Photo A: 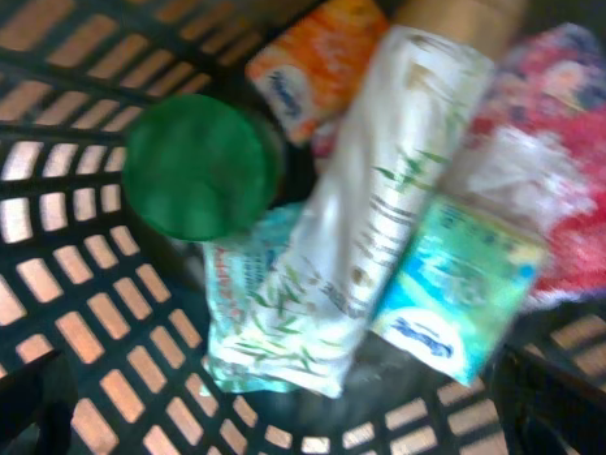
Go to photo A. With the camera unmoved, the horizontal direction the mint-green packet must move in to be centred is left.
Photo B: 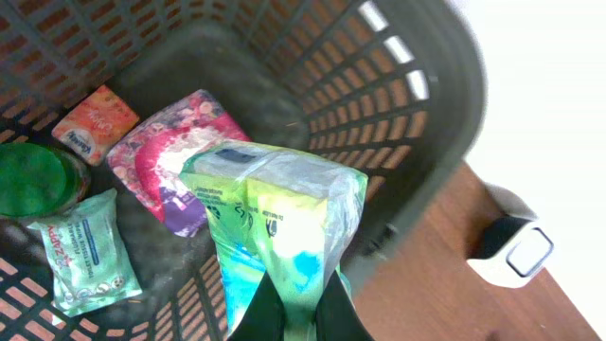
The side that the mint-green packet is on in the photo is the left.
